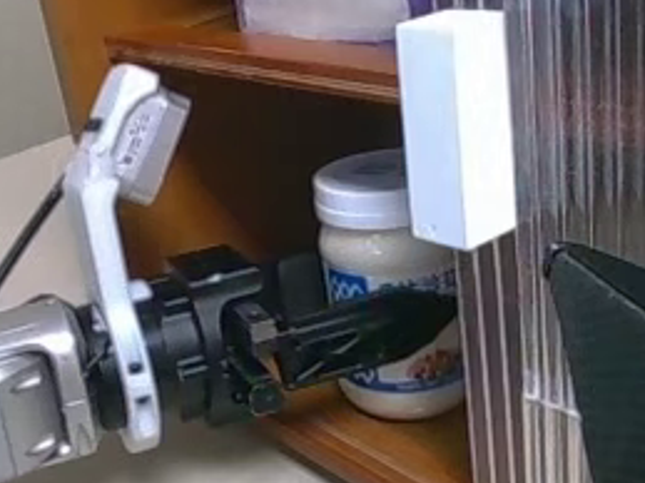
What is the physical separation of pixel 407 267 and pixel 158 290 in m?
0.086

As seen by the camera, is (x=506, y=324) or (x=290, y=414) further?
(x=290, y=414)

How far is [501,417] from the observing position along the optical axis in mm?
304

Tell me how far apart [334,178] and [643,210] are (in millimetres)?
131

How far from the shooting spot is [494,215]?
10.08 inches

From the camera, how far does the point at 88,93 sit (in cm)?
40.2

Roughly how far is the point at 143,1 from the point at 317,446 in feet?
0.641

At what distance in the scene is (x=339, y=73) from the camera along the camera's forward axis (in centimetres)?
31.0

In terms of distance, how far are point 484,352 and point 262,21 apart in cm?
14.7

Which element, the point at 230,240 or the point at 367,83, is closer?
the point at 367,83

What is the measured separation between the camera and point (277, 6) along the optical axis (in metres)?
0.353

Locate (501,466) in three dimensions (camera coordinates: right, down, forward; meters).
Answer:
(0.054, 0.069, 0.313)

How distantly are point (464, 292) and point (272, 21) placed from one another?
5.01 inches

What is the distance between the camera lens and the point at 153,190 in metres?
0.323

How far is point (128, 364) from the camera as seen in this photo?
32.0 cm

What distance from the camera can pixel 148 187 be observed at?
0.321 meters

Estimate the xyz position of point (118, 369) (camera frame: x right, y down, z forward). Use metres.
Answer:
(-0.068, 0.043, 0.322)

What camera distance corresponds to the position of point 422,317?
34.6cm

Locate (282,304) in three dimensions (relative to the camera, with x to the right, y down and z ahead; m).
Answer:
(-0.015, 0.023, 0.353)

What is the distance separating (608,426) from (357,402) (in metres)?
0.275
